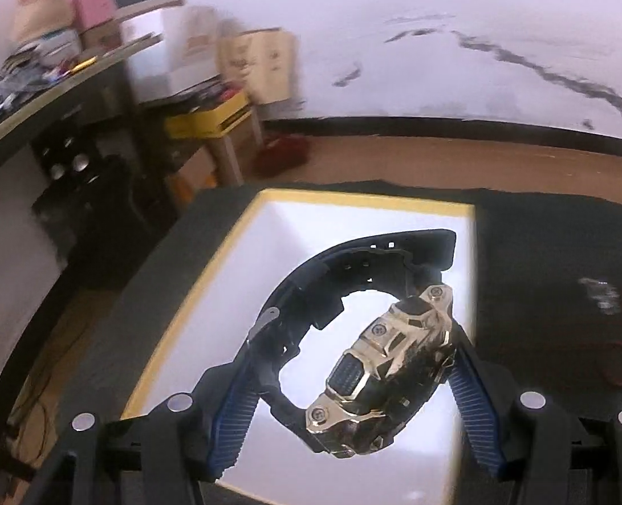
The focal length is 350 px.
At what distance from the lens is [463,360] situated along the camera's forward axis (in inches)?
3.50

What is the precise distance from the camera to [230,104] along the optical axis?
1.240m

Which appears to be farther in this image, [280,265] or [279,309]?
[280,265]

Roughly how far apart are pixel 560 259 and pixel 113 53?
3.292 ft

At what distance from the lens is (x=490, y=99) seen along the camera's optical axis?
1.350 metres

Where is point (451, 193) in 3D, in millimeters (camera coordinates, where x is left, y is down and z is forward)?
(-229, -97, 530)

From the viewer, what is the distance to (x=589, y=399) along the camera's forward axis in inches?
9.83

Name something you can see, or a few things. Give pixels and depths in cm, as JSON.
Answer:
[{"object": "yellow box", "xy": [352, 203], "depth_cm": 38.2}, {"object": "black cloth", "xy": [552, 246], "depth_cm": 40.7}, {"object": "gold-and-black watch", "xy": [386, 366], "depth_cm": 7.9}]

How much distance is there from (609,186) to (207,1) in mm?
2089

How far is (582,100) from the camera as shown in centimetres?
116.9

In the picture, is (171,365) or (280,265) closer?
(171,365)

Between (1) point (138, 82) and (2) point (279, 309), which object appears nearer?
(2) point (279, 309)

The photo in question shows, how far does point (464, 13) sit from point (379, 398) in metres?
1.603

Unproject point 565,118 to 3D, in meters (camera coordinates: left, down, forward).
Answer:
(-1.214, -0.658, 1.264)

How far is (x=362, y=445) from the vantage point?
7.8cm

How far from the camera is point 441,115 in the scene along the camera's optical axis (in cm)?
148.4

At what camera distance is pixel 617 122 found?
1148mm

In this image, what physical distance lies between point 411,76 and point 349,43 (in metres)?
0.324
